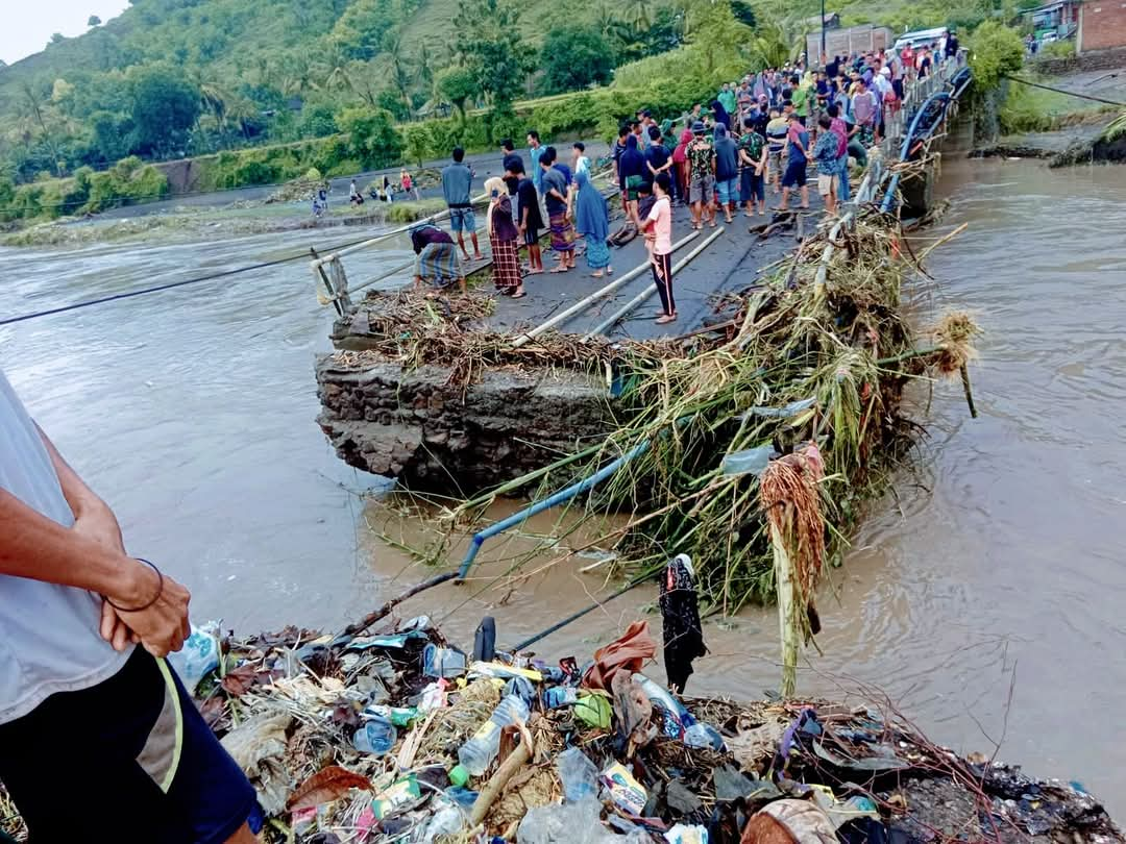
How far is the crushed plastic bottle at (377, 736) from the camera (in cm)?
345.1
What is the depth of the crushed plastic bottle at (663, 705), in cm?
354.3
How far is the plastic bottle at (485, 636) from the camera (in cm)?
406.6
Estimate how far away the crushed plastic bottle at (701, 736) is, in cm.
342.2
